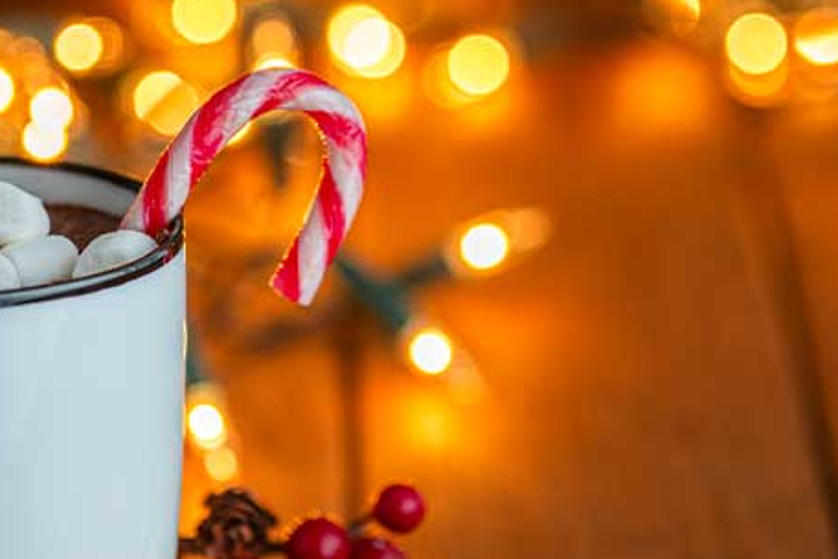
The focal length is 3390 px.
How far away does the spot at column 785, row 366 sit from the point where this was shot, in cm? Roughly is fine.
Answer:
~91cm
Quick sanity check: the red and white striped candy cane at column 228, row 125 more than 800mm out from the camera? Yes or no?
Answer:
No
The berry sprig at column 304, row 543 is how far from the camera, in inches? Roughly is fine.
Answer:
~28in
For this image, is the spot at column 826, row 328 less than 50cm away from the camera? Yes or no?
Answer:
No
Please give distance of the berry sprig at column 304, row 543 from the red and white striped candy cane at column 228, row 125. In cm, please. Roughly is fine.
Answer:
~12cm
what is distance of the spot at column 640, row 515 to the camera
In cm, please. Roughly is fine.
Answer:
~82cm
